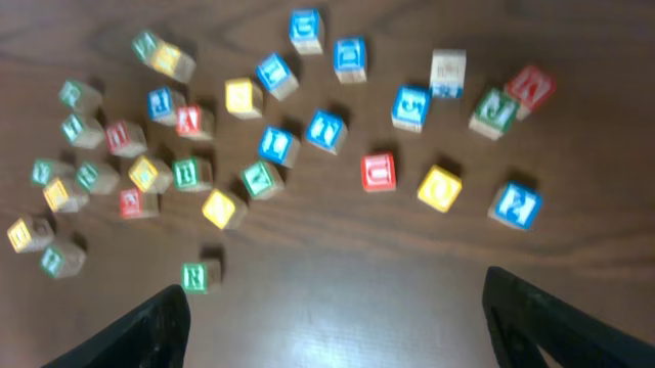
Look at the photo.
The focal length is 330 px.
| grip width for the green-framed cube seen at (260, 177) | 3.6 centimetres |
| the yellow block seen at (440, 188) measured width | 3.1 centimetres |
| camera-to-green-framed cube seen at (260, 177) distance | 34.6 centimetres |
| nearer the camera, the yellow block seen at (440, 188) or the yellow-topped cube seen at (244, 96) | The yellow block |
